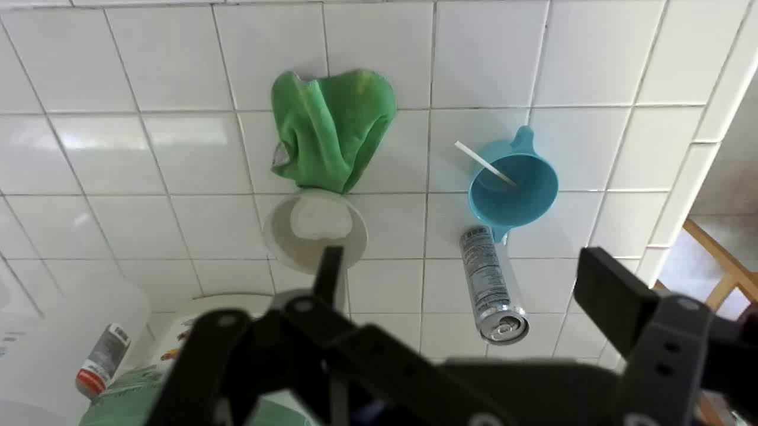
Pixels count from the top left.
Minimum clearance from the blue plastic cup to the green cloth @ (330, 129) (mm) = 104
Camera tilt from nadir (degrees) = 35
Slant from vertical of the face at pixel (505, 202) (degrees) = 21
